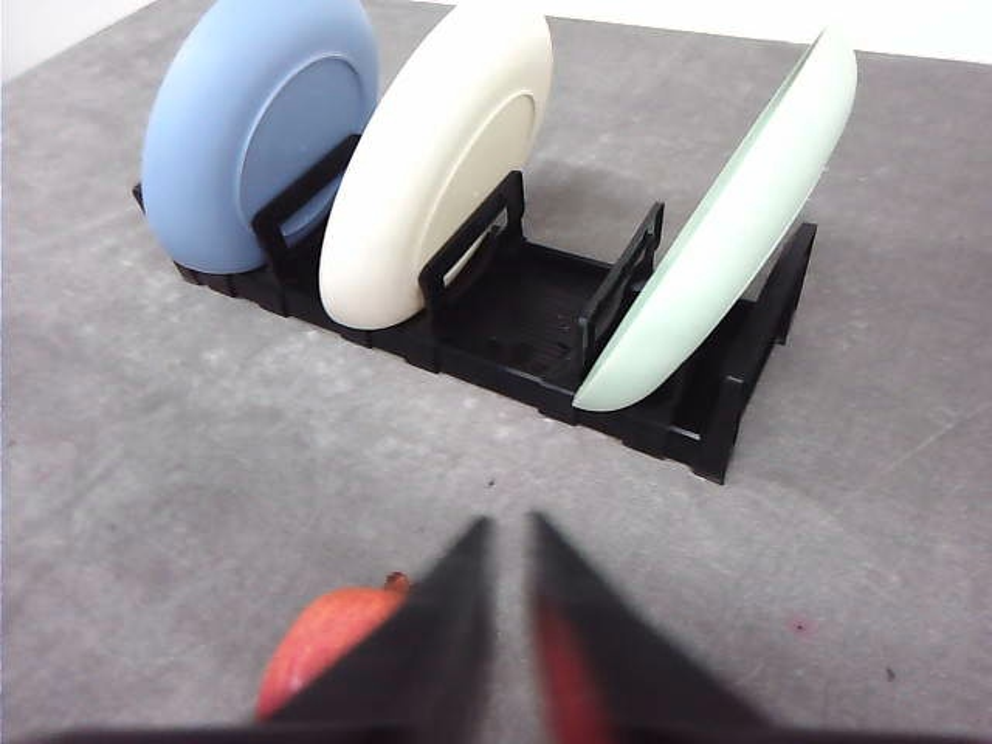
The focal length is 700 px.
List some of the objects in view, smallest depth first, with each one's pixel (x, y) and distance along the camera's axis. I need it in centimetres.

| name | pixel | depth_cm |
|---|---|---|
| light green plate | [752, 203] | 24.1 |
| cream plate | [465, 110] | 31.5 |
| blue plate | [258, 92] | 37.0 |
| black dish rack | [512, 315] | 44.4 |

